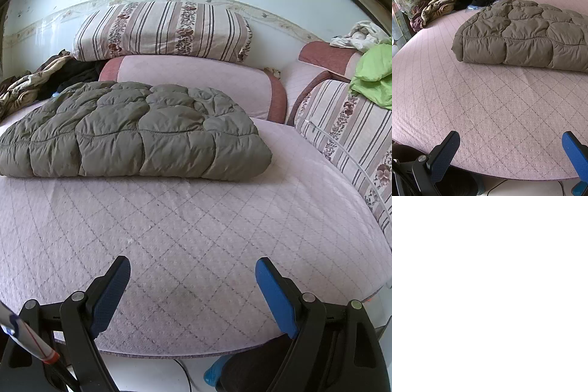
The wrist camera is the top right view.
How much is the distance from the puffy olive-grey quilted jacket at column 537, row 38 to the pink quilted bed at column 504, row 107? 6 in
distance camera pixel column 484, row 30 10 in
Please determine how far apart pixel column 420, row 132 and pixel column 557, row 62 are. 13 in
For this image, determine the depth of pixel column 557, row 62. 9 in
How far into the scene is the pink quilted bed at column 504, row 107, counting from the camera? 9 in
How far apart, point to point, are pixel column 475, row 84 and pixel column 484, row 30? 5 in
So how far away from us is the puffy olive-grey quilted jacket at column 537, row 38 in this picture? 9 in
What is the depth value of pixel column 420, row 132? 9 in
